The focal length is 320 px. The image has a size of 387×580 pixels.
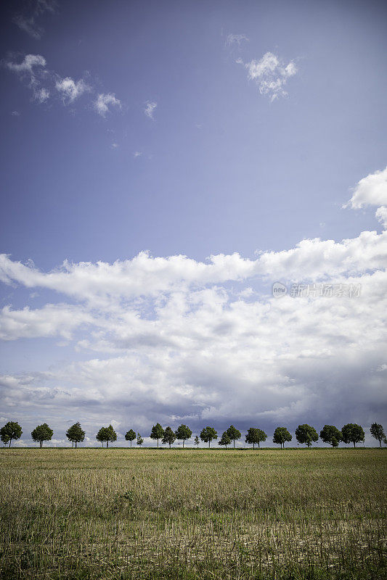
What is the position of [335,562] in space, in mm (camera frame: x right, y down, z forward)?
(3853, 7439, 8641)

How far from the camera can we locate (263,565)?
28.0ft

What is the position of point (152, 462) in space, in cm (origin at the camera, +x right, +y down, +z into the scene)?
(-525, 2238, 4103)

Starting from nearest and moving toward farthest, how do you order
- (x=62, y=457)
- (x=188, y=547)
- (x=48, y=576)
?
(x=48, y=576)
(x=188, y=547)
(x=62, y=457)

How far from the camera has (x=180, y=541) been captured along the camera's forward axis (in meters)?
10.0

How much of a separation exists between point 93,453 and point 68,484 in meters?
50.7

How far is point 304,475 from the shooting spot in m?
25.5

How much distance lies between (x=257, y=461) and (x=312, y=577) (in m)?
40.6

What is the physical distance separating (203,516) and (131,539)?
12.6 ft

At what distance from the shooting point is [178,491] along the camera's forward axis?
56.3 feet

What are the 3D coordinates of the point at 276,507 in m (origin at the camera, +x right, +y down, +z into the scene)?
(3.85, 10.02, 14.63)

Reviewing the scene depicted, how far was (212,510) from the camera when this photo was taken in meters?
14.7

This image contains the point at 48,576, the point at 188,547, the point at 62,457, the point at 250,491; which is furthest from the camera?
the point at 62,457

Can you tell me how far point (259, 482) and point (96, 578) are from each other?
630 inches

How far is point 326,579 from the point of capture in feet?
25.3

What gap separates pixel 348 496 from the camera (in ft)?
55.9

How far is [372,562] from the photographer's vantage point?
28.2 feet

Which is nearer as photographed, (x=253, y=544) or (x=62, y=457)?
(x=253, y=544)

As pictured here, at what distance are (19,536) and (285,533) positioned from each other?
877cm

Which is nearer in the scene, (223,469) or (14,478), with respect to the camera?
(14,478)

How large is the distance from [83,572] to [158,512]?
6639mm

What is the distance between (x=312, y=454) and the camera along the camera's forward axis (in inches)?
2589

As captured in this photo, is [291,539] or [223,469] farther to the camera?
[223,469]
